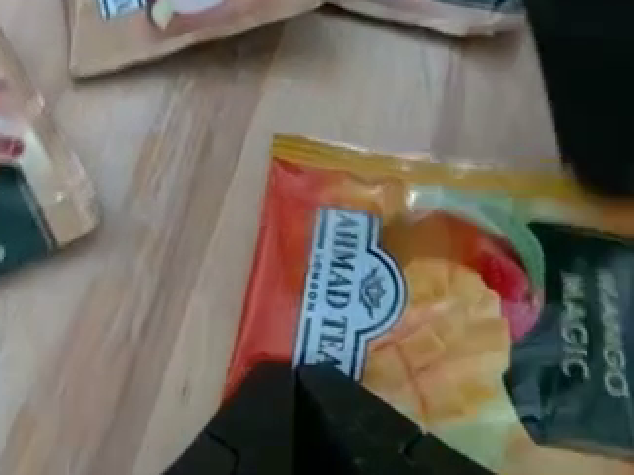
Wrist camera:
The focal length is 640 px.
If you stretched a string from the orange sachet at (460, 344) straight to the surface at (426, 238), how long would it be? Use a full sentence. The orange sachet at (460, 344) and the surface at (426, 238) are 2.1cm apart.
What's the distance to the orange sachet at (460, 344) from the camera position? Use a full sentence. The range from the camera to the orange sachet at (460, 344) is 11.3cm.
How far back from the lens is the surface at (309, 256)? Use a full sentence. Judging by eye, the surface at (309, 256) is 11.7cm from the camera.
Would you say the surface at (401, 450) or the surface at (530, 244) is farther from the camera? Use a full sentence. Of the surface at (401, 450) and the surface at (530, 244), the one farther from the camera is the surface at (530, 244).
How far does the camera sit from the surface at (597, 438)? Tell me briefly. The depth of the surface at (597, 438) is 10.7cm.
The surface at (426, 238) — depth? Use a full sentence. The surface at (426, 238) has a depth from the camera of 12.2cm.
What's the range from the camera to the surface at (295, 185)? Tell me briefly. The surface at (295, 185) appears at a camera distance of 12.5cm.
